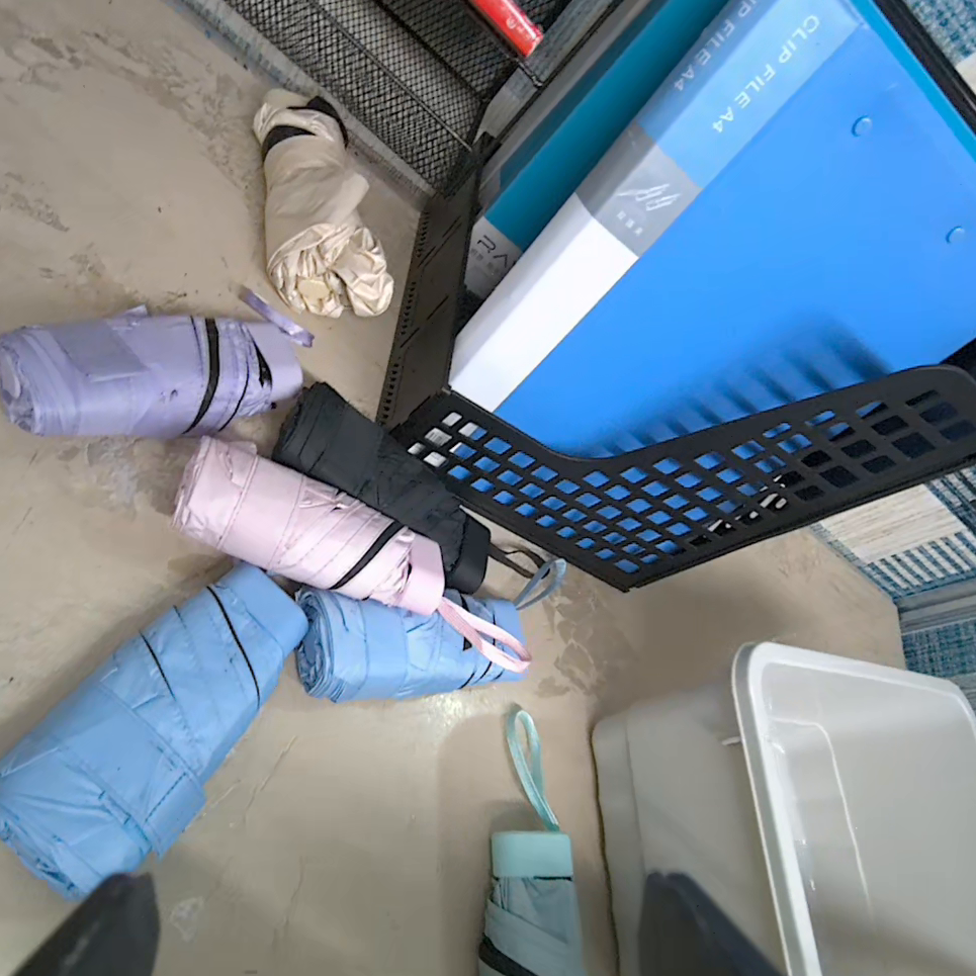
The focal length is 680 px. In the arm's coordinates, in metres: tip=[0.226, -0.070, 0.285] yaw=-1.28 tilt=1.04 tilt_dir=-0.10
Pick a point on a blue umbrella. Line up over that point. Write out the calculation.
Blue umbrella: pixel (95, 795)
Going straight down, the gripper lands at: (68, 889)
Gap right in the image: about -0.003 m
Gap up in the image: about 0.032 m
Image right, in the arm's axes = (cos(yaw), sin(yaw)) = (cos(-1.28), sin(-1.28)) = (0.287, -0.958)
Image up, in the arm's axes = (-sin(yaw), cos(yaw)) = (0.958, 0.287)
Move = gap right * image right + gap up * image up = -0.003 * (0.287, -0.958) + 0.032 * (0.958, 0.287) = (0.030, 0.012) m
Goal = tip + move = (0.226, -0.070) + (0.030, 0.012) = (0.256, -0.058) m
Distance to move = sqrt(0.030^2 + 0.012^2) = 0.032 m
Already lined up (within 0.02 m)? 0.032 >= 0.02, so no
